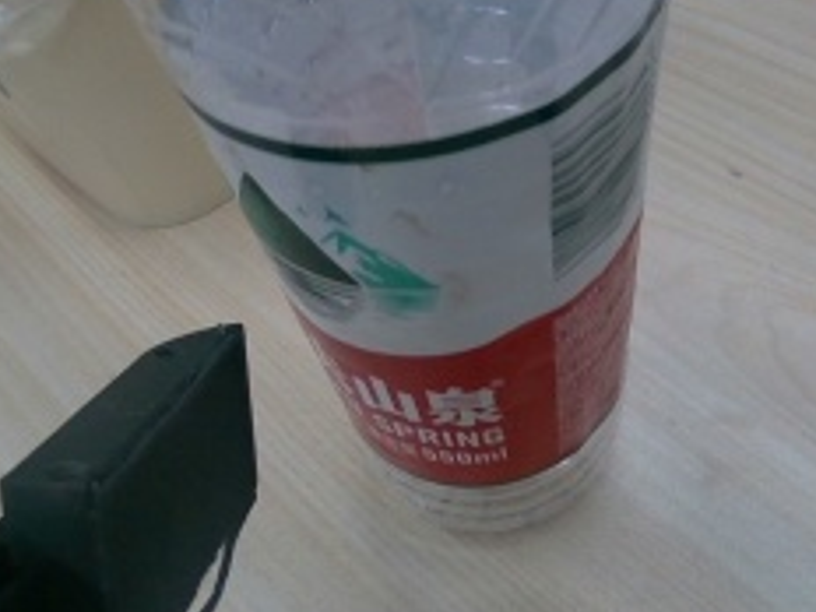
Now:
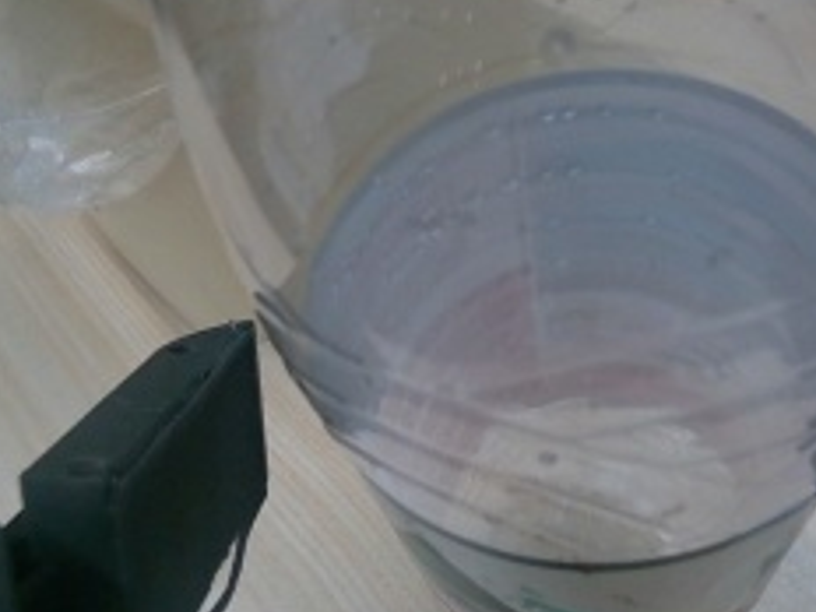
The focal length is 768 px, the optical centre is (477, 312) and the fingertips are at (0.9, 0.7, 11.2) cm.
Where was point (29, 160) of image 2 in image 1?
out of view
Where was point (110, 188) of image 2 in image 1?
[7, 44]
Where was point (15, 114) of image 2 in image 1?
out of view
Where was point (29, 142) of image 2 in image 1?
out of view
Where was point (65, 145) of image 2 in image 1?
out of view
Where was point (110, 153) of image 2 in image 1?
[3, 6]
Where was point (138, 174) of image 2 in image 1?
[34, 29]
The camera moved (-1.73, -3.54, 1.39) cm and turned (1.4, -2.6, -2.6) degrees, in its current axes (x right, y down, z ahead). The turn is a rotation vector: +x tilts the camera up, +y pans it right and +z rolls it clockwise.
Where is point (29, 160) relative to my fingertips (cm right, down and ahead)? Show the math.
Same point in image 1: out of view, so can't triangulate
Estimated depth ≈ 16.5 cm
Right of the camera = (x - centre x) * depth / focal length = (29 - 477) * 16.5 / 768 = -9.6 cm
Down from the camera = (y - centre y) * depth / focal length = (160 - 312) * 16.5 / 768 = -3.3 cm
Offset = (right, down, depth) - fingertips = (-9.6, -3.3, 16.5) - (0.9, 0.7, 11.2) = (-10.5, -4.0, 5.3) cm
If I closed now, would that point be between the fingertips? no
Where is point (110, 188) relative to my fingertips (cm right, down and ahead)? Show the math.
Same point in image 1: (7, 44)
Lens distortion: small
Corrected for the turn = (7, 44) rotated by (-1.4, 2.6, 2.6) degrees = (69, 52)
Parallax in y = 52 - 188 = -136 px
Pixels from centre = 52 - 312 = -260 px
Depth = (focal length * move down - pixels from centre * move ahead) / parallax = (768 * (-3.54) - (-260) * 1.39) / (-136) = (-2718.72 - (-361.4)) / (-136) = -2357.32 / (-136) = 17.3 cm
Right of the camera = (x - centre x) * depth / focal length = (110 - 477) * 17.3 / 768 = -8.3 cm
Down from the camera = (y - centre y) * depth / focal length = (188 - 312) * 17.3 / 768 = -2.8 cm
Offset = (right, down, depth) - fingertips = (-8.3, -2.8, 17.3) - (0.9, 0.7, 11.2) = (-9.2, -3.5, 6.1) cm
If I closed now, would that point be between the fingertips? no
